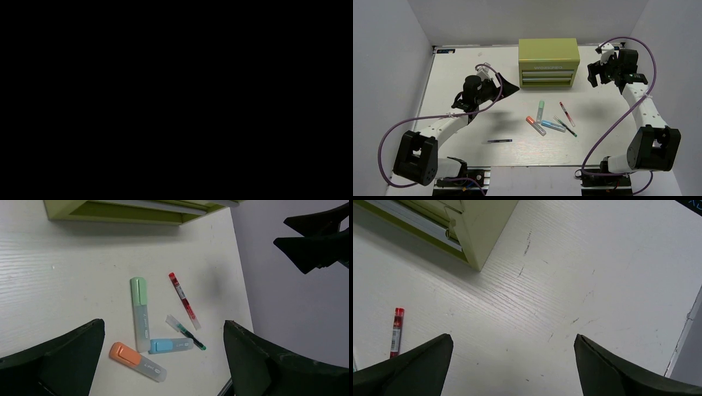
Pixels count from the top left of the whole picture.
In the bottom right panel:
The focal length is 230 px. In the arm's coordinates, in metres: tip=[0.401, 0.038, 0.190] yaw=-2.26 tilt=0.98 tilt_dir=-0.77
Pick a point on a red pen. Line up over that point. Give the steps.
Red pen: at (396, 331)
Spot straight below the gripper: (503, 336)
Error right in the picture ≈ -0.141 m
Error up in the picture ≈ 0.004 m
Picture right, in the arm's axes = (cos(yaw), sin(yaw)) = (cos(-2.26), sin(-2.26)) = (-0.636, -0.772)
Picture up, in the arm's axes = (-sin(yaw), cos(yaw)) = (0.772, -0.636)
Move = error right × picture right + error up × picture up = -0.141 × (-0.636, -0.772) + 0.004 × (0.772, -0.636) = (0.093, 0.106) m
New position = tip + move = (0.401, 0.038) + (0.093, 0.106) = (0.494, 0.144) m
Distance to move = √(0.093² + 0.106²) = 0.141 m
Lined up to begin with (within 0.02 m)? 0.141 ≥ 0.02, so no
